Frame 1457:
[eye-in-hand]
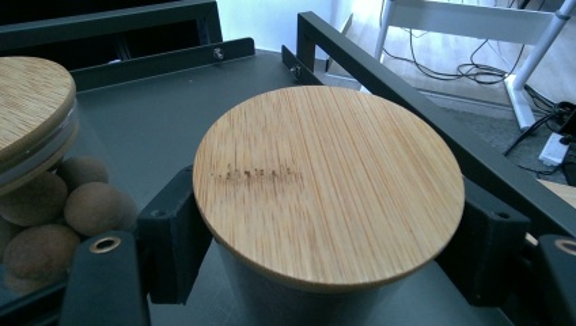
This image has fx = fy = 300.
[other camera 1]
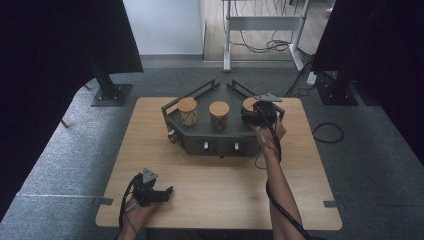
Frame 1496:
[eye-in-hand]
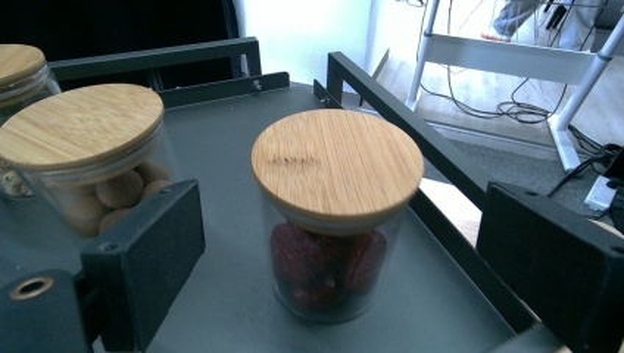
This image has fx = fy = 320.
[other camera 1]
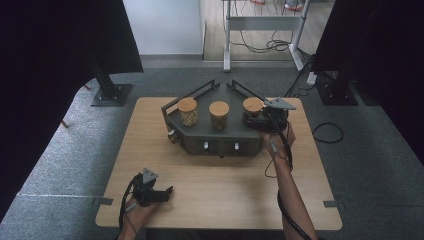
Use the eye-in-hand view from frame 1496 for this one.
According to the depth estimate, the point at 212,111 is 281 millimetres from the camera.
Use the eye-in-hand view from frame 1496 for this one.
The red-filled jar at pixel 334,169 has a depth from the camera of 108 millimetres.
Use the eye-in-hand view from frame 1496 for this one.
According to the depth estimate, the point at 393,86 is 1983 millimetres from the camera.
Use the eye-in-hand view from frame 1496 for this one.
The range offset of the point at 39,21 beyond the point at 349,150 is 903 millimetres.
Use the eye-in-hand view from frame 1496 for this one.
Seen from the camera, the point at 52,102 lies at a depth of 139 millimetres.
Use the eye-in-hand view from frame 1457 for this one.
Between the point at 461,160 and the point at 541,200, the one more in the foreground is the point at 541,200.
